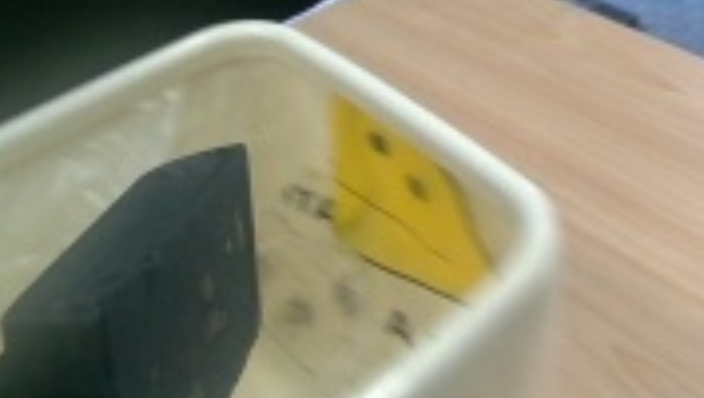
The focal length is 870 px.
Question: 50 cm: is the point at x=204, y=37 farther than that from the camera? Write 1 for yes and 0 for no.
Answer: 0

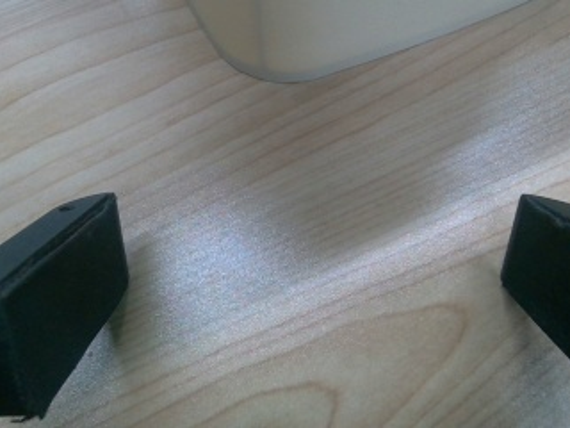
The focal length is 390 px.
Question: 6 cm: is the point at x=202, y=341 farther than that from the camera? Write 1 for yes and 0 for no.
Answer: 1

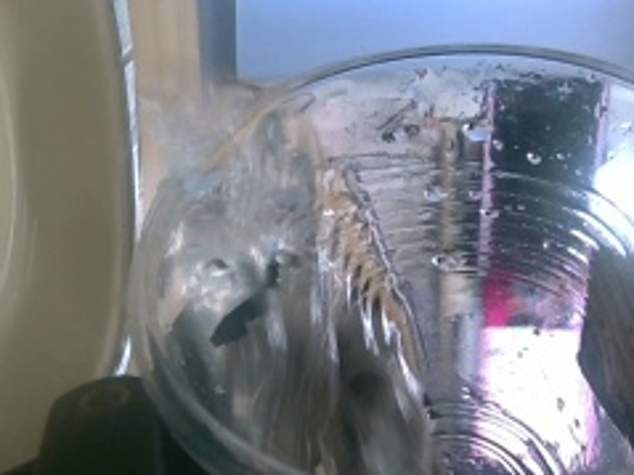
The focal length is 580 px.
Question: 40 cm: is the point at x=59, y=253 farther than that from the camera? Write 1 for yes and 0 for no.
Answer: 0

